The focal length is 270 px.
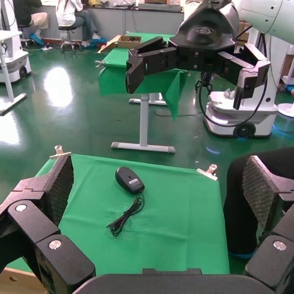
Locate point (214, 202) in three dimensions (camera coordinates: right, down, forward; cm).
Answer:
(20.4, 16.9, 81.4)

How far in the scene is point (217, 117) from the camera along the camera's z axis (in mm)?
2565

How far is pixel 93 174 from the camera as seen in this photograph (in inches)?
34.69

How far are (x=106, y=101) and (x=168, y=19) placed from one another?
2988mm

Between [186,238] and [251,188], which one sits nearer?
[251,188]

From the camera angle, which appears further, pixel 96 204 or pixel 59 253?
pixel 96 204

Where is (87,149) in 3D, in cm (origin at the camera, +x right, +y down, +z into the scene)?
(-53.3, 2.5, 236.6)

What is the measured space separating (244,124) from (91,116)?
1571 millimetres

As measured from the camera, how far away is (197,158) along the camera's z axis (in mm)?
2264

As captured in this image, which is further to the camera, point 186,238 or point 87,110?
point 87,110

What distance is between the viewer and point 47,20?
17.891 feet

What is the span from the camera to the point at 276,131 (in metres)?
2.773

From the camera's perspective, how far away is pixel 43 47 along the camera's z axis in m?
5.617

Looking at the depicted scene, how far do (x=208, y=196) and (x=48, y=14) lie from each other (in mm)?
5870

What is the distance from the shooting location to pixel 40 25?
5442 mm

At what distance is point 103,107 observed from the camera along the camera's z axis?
3.143 metres

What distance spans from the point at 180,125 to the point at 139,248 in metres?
2.197

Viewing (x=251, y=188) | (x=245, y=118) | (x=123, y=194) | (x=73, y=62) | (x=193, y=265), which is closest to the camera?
(x=251, y=188)

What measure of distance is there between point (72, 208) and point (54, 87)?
319.0cm

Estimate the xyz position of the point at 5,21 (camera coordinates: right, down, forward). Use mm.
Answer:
(-1821, -1616, 3377)

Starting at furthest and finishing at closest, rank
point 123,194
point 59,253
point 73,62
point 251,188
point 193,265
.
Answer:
point 73,62 > point 123,194 > point 193,265 > point 251,188 > point 59,253

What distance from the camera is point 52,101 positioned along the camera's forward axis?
3.205 meters

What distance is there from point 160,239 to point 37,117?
2.530 meters
